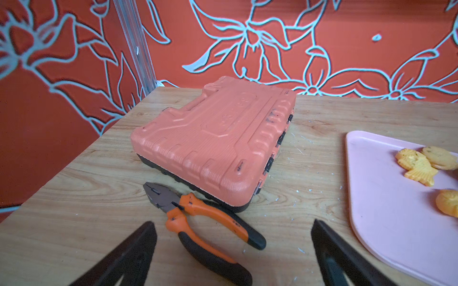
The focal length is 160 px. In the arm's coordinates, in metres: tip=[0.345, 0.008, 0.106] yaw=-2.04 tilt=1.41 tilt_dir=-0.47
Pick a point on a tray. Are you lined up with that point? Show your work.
Tray: at (384, 197)
Going straight down, the gripper lands at: (231, 276)
Offset right in the image ≈ 0.203 m
Offset up in the image ≈ 0.081 m
Image right, in the arm's axes = (cos(yaw), sin(yaw)) = (cos(-2.04), sin(-2.04)) = (-0.452, -0.892)
Image up, in the arm's axes = (-sin(yaw), cos(yaw)) = (0.892, -0.452)
Move = offset right × image right + offset up × image up = 0.203 × (-0.452, -0.892) + 0.081 × (0.892, -0.452) = (-0.020, -0.218) m
Target = tip + move = (0.345, 0.008) + (-0.020, -0.218) = (0.325, -0.210) m
Length of the move = √((-0.020)² + (-0.218)²) = 0.219 m
Lined up (within 0.02 m)? 0.219 ≥ 0.02, so no
